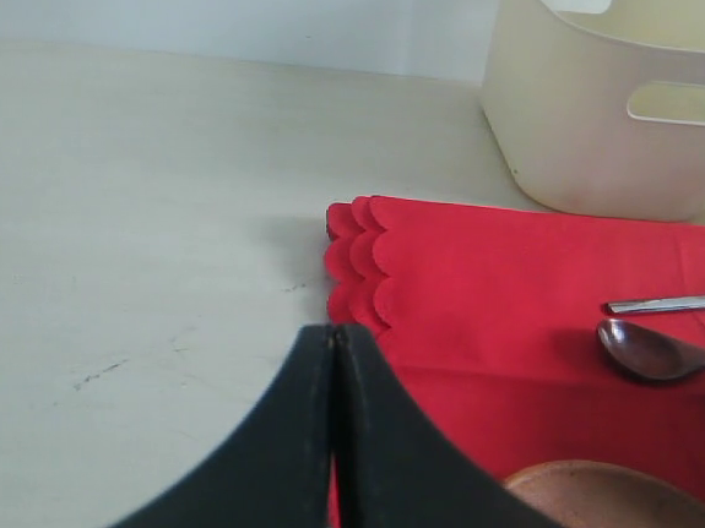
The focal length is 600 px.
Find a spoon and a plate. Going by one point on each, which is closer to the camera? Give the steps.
Spoon: pixel (656, 357), depth ≈ 34.7 cm
Plate: pixel (585, 495), depth ≈ 27.7 cm
Comparison: 27.7 < 34.7
Closer: plate
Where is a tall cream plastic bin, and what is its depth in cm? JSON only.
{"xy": [607, 103], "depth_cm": 40.9}
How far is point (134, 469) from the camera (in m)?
0.28
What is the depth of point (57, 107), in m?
0.55
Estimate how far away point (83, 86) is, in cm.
58.6
